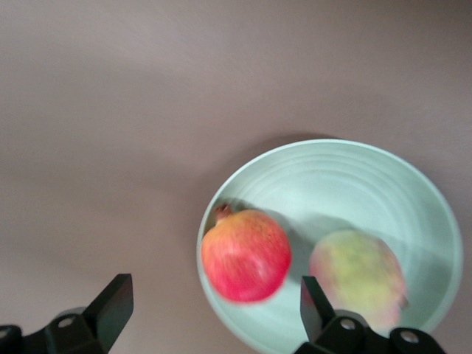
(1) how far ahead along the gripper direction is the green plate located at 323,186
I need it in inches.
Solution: 4.1
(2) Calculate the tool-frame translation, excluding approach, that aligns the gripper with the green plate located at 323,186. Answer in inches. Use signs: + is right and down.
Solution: 3.6, -1.6
